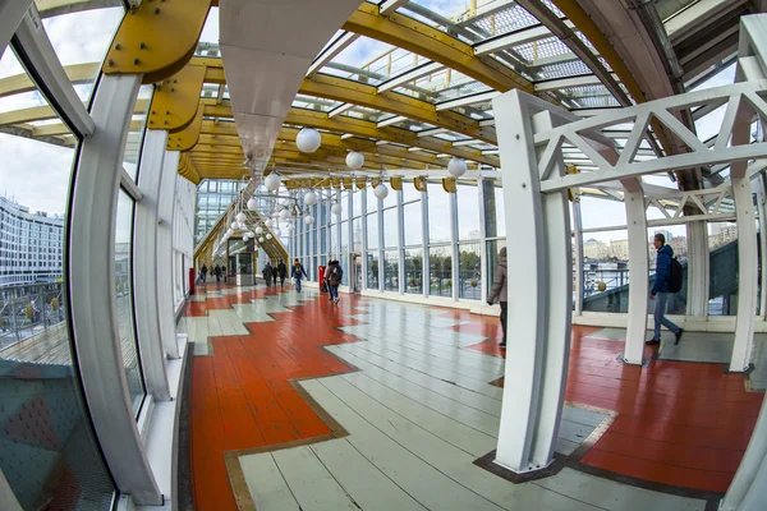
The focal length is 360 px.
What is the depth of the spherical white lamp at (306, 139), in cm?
413.7
